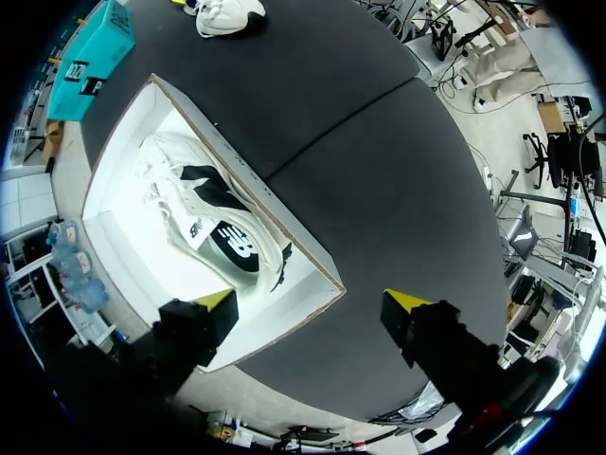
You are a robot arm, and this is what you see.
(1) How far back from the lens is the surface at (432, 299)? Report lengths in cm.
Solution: The depth is 33.7cm.
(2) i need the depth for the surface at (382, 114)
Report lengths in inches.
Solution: I'd estimate 10.5in.
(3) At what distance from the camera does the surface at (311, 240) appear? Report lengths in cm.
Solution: It's 26.7cm away.
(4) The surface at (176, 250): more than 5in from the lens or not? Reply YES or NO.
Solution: YES.
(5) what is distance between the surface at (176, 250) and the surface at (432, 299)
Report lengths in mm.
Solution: ~454mm
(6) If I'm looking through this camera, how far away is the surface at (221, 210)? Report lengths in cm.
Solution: 20.0cm or so.
